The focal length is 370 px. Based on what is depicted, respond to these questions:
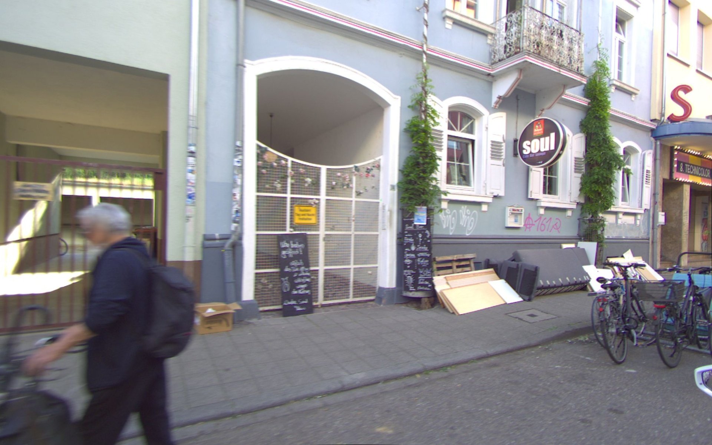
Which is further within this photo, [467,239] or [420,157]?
[467,239]

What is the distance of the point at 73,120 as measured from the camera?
8336mm

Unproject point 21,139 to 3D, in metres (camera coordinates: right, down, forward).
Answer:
(-7.32, -1.80, 7.94)

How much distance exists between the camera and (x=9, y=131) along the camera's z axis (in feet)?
25.5

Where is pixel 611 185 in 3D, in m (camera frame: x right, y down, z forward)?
(7.34, -1.09, 10.60)

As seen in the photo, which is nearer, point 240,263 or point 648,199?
point 240,263

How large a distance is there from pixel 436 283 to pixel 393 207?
150 centimetres

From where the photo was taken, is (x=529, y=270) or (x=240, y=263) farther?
(x=529, y=270)

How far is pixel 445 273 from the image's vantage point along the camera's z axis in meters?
6.72

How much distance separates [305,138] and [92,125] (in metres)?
5.05

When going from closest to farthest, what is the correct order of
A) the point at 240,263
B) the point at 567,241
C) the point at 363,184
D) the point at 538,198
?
1. the point at 240,263
2. the point at 363,184
3. the point at 538,198
4. the point at 567,241

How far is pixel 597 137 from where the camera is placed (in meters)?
9.28

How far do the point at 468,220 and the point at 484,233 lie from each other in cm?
57

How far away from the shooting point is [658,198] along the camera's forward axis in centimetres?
1301

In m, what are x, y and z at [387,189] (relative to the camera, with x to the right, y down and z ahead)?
(0.51, -0.62, 6.57)

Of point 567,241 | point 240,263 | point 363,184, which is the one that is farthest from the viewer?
point 567,241

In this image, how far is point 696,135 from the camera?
11.1 metres

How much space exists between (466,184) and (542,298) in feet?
8.67

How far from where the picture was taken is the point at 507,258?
24.9 ft

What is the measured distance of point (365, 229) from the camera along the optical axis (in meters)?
6.59

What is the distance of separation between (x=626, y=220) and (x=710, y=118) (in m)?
4.13

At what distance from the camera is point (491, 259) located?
7672 millimetres

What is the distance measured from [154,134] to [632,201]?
44.5 ft
